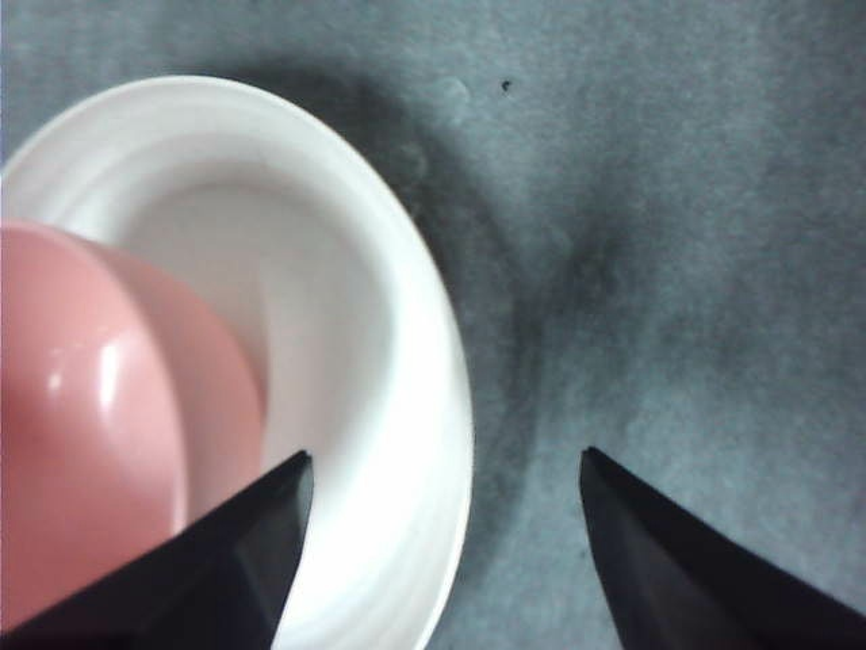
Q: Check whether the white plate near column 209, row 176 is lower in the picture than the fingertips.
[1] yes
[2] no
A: 2
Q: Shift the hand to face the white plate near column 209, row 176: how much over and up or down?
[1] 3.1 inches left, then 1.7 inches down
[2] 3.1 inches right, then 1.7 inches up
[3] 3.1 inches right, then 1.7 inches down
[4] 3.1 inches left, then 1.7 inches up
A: 4
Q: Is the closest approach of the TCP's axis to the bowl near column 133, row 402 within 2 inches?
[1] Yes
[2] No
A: 2
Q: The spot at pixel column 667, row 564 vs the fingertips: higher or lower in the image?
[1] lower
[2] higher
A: 1
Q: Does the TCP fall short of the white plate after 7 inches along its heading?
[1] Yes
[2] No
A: 2
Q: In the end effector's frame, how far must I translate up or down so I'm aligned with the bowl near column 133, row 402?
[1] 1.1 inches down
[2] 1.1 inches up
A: 1
